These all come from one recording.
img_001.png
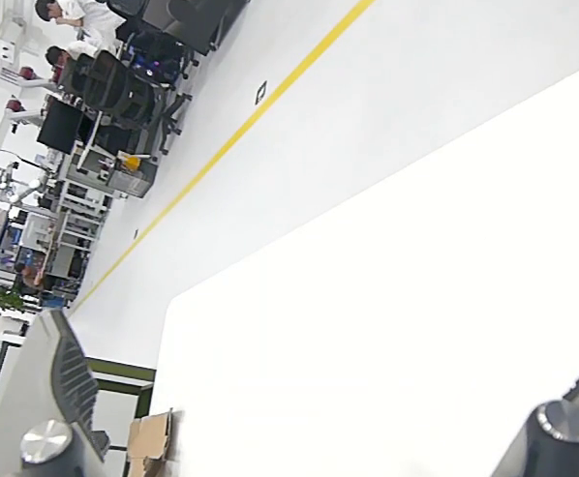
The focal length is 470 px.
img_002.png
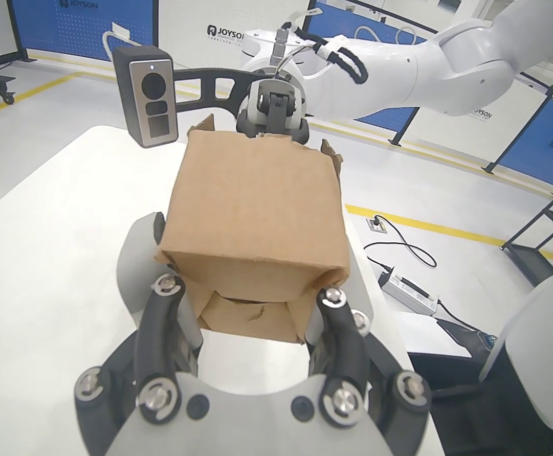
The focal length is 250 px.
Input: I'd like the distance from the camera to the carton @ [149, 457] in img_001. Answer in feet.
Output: 2.3
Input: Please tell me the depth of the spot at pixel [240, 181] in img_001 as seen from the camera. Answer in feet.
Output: 7.5
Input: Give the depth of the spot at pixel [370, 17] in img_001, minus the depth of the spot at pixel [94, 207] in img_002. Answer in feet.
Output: 4.8
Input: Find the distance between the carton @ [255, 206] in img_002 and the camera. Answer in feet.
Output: 0.3
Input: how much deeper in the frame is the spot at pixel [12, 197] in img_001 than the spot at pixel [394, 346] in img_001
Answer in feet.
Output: 13.6
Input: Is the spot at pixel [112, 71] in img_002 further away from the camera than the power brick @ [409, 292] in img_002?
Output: yes
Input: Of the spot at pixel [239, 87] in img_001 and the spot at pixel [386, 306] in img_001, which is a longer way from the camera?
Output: spot at pixel [239, 87] in img_001
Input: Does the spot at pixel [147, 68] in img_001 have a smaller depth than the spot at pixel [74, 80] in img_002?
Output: no
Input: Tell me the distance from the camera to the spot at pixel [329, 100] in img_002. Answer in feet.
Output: 0.9
